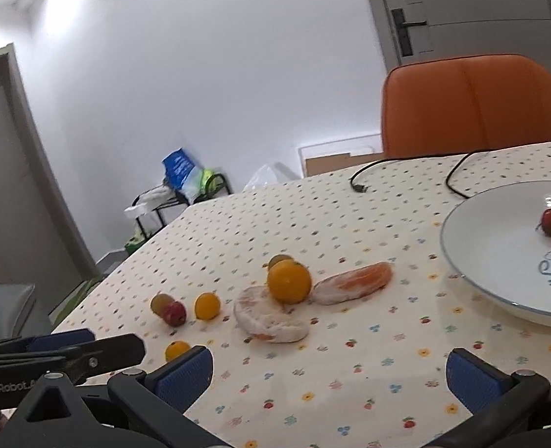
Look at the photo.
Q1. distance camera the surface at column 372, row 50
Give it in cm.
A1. Maybe 155.2 centimetres.

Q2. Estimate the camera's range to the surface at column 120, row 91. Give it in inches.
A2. That's 83.6 inches.

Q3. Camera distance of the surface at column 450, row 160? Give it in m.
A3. The depth is 0.518 metres.

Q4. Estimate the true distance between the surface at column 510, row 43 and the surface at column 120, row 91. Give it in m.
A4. Around 2.212 metres, point to point.

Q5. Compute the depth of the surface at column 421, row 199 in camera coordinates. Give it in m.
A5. Somewhere near 0.423 metres.

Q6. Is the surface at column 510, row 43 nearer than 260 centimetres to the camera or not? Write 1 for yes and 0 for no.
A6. 1

